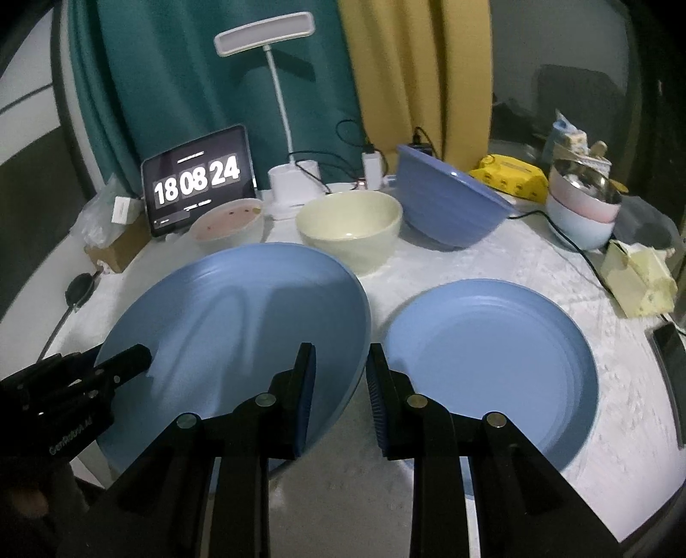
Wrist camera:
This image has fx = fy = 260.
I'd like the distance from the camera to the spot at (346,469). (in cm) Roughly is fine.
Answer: 15 cm.
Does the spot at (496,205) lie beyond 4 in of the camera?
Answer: Yes.
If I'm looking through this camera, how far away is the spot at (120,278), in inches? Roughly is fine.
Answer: 15 in.
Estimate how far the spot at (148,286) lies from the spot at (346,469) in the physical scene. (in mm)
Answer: 394 mm.
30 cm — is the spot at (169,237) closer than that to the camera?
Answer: No.
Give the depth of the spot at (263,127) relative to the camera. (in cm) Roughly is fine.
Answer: 42 cm.
